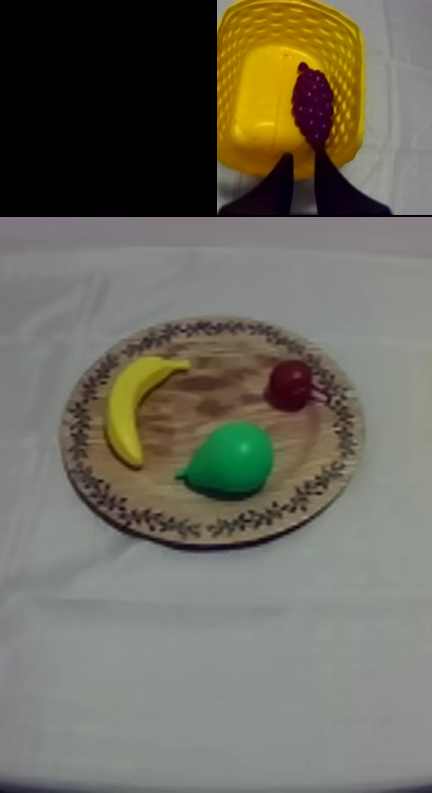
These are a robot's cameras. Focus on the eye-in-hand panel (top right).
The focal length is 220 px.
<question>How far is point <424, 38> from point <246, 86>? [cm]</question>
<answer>38.2 centimeters</answer>
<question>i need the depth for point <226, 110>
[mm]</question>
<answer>274 millimeters</answer>
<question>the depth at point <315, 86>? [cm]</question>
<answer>28.6 centimeters</answer>
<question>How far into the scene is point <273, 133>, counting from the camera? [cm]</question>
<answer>30.5 centimeters</answer>
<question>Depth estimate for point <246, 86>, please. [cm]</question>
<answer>31.7 centimeters</answer>
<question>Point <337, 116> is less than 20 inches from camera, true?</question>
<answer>yes</answer>
